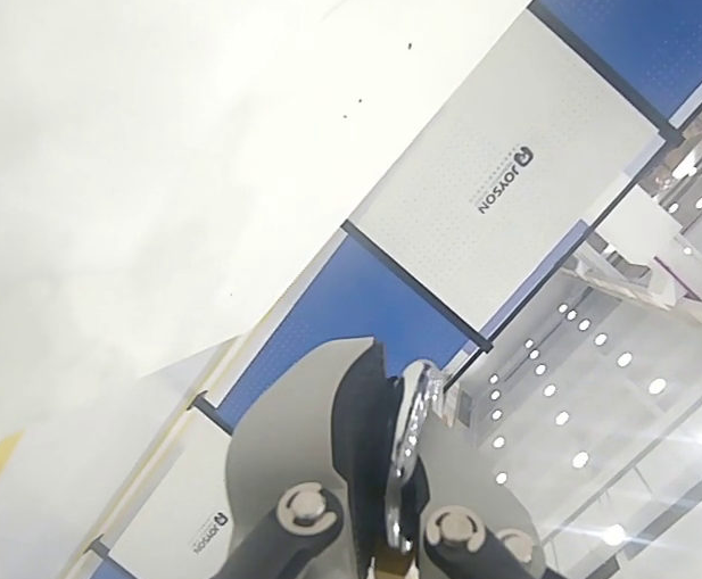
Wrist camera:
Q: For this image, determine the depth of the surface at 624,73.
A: 283.1 cm.
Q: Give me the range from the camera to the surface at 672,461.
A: 581.4 cm.
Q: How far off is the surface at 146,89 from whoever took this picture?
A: 21.4 cm.
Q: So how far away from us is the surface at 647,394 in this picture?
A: 694.6 cm.
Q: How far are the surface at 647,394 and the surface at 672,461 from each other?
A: 130.3 cm.
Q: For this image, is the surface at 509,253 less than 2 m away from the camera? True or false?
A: False.
